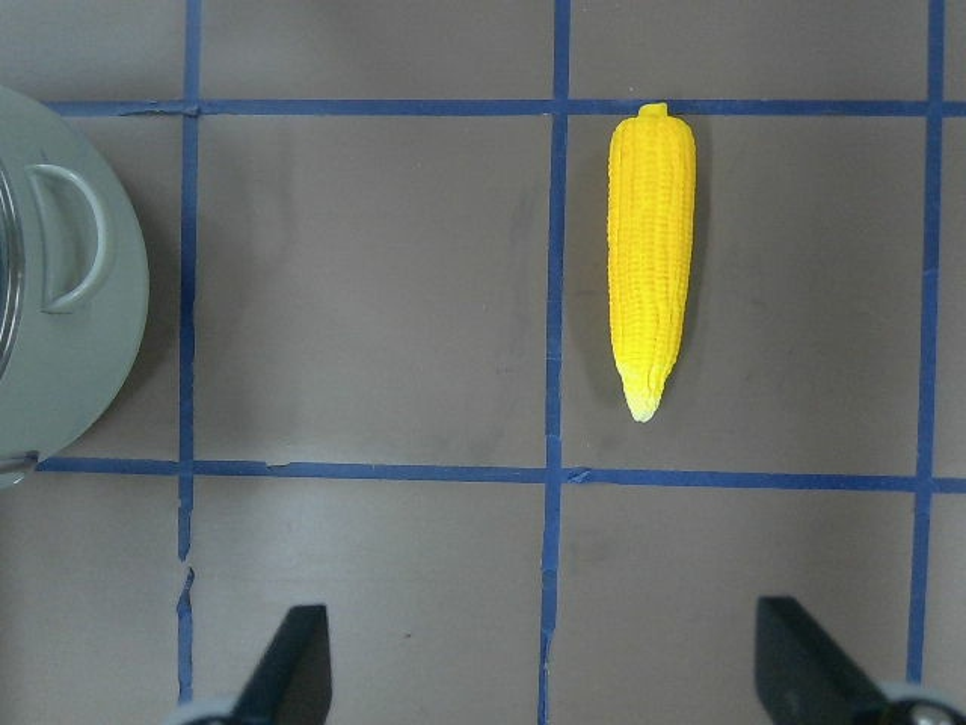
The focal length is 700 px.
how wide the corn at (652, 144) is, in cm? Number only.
4.6
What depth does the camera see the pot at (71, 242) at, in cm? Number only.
35.3
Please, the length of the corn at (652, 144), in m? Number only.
0.184
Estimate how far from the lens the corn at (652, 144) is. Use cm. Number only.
40.3
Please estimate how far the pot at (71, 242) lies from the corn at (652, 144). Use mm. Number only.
316
